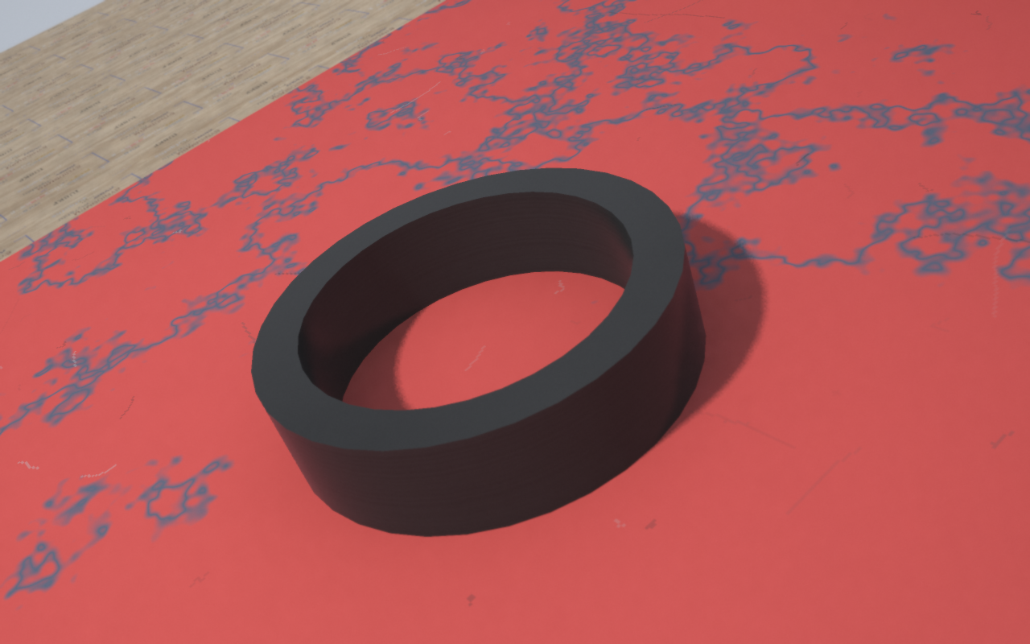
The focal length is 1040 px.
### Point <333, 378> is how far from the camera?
about 9.7 inches

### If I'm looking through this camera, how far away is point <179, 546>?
about 8.8 inches

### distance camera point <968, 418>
about 7.4 inches

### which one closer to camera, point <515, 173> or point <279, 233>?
point <515, 173>

